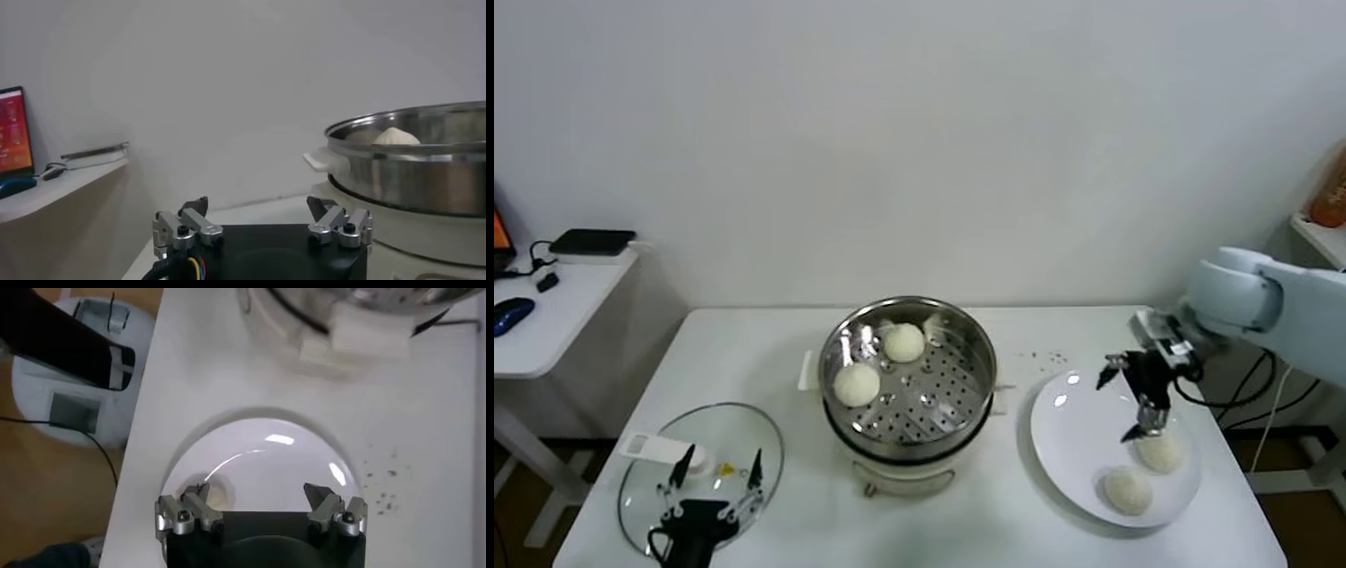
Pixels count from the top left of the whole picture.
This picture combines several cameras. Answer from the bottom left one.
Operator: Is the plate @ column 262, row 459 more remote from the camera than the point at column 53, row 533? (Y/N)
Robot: N.
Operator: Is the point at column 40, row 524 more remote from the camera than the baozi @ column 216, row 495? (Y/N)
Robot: Y.
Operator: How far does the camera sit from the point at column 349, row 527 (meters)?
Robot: Approximately 0.148 m.
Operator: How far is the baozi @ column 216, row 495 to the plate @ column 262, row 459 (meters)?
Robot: Approximately 0.092 m.
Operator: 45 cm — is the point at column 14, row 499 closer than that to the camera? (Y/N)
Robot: N.
